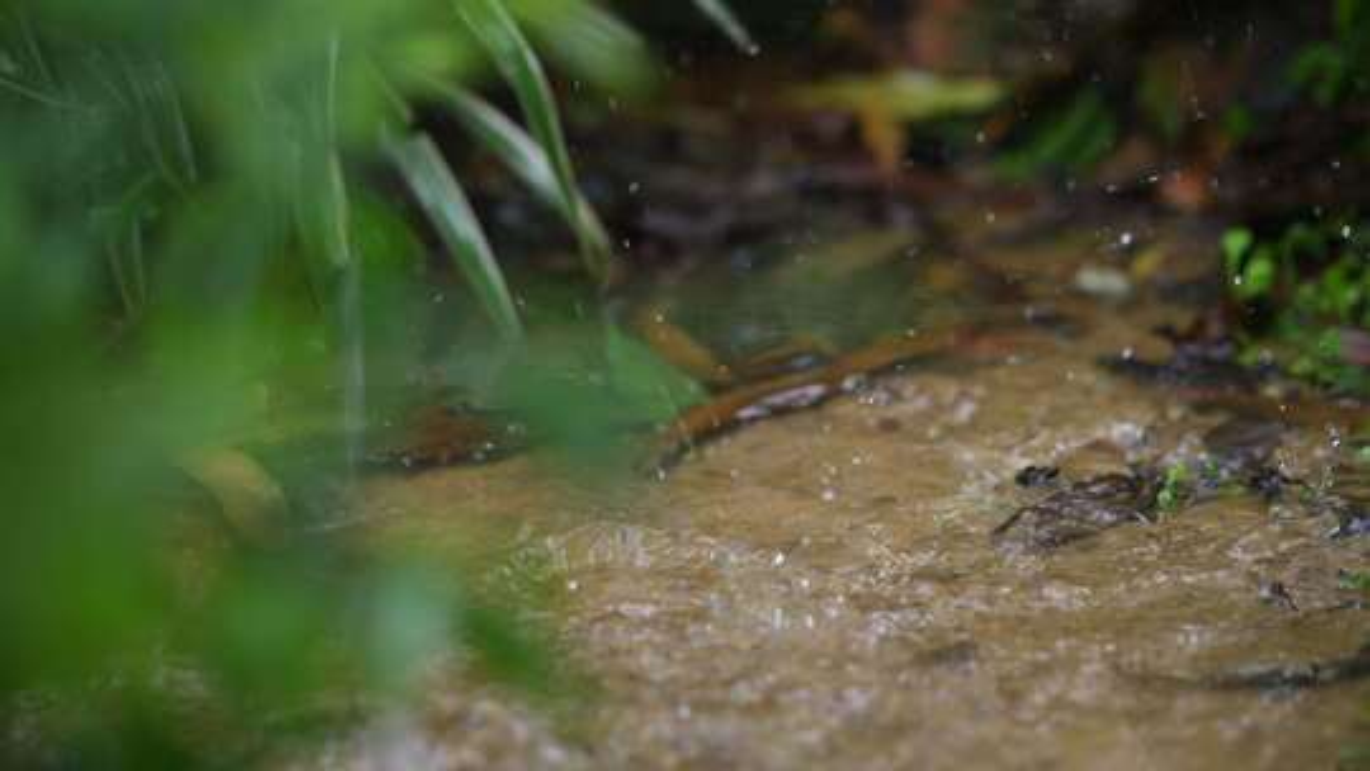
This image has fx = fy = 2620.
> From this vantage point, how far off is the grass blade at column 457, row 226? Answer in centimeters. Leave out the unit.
116.4
